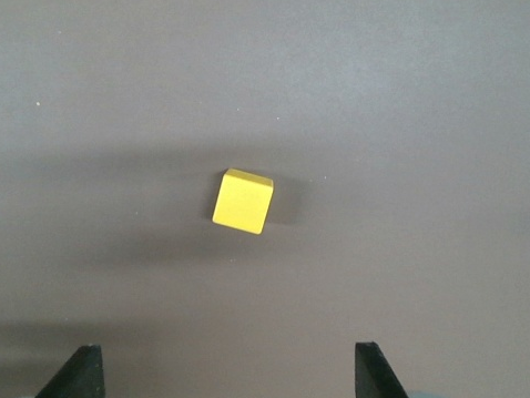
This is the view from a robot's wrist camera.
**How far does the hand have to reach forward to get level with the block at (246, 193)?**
26.0 centimeters

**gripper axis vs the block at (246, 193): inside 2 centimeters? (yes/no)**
No

